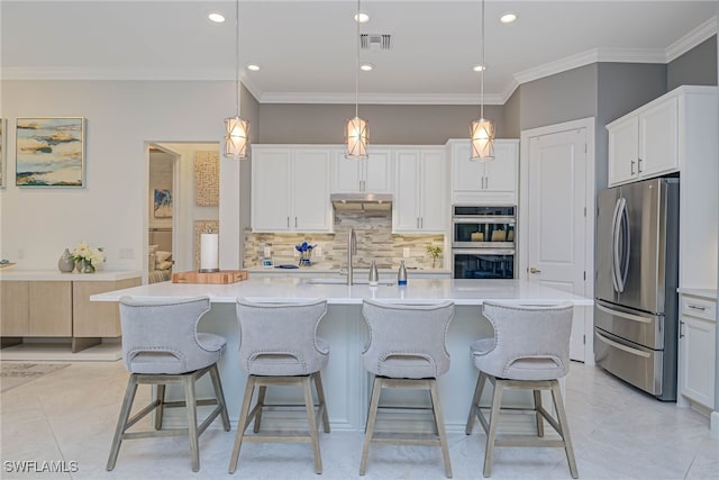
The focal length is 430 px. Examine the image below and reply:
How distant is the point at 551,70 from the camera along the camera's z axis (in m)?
4.47

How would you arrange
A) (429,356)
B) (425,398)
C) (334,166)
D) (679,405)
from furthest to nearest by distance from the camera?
1. (334,166)
2. (679,405)
3. (425,398)
4. (429,356)

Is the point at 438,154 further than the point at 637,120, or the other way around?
the point at 438,154

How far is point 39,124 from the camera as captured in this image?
4.72 meters

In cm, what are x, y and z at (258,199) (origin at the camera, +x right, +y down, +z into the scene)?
(-121, -49, 519)

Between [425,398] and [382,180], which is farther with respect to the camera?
[382,180]

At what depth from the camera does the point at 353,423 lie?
8.89 ft

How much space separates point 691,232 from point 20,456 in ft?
15.0

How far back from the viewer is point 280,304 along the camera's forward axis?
220 centimetres

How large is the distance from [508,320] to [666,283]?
1888 millimetres

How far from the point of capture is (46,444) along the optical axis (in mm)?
2584

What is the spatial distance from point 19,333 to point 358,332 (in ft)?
12.4

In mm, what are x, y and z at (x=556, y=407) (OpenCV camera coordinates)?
(1009, 856, 2201)

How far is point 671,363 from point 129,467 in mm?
3694

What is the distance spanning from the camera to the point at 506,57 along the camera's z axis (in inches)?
169

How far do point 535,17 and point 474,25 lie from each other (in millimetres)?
477

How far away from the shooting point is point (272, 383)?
2227 mm

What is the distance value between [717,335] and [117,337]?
17.2ft

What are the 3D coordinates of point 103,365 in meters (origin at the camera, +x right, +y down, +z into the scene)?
(-2.49, 1.23, 4.20)

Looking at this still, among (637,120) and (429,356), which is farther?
(637,120)

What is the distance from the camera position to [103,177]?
4.75 metres

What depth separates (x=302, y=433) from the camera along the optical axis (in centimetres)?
264

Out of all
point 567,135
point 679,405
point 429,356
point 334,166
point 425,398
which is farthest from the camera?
point 334,166
